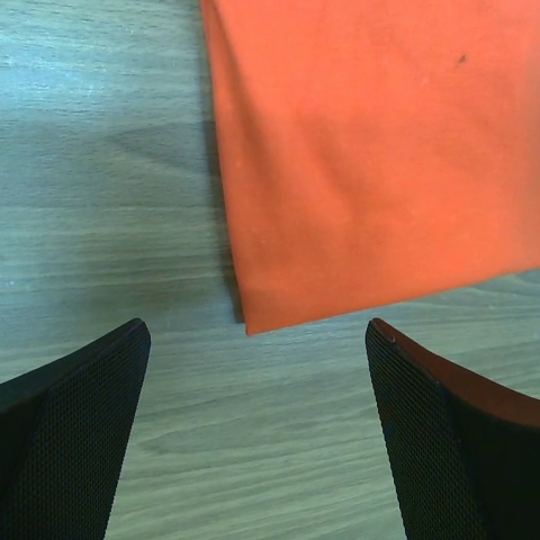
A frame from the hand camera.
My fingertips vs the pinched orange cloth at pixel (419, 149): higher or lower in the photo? Lower
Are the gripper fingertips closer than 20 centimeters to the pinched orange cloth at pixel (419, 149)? Yes
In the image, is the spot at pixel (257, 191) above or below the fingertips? Above
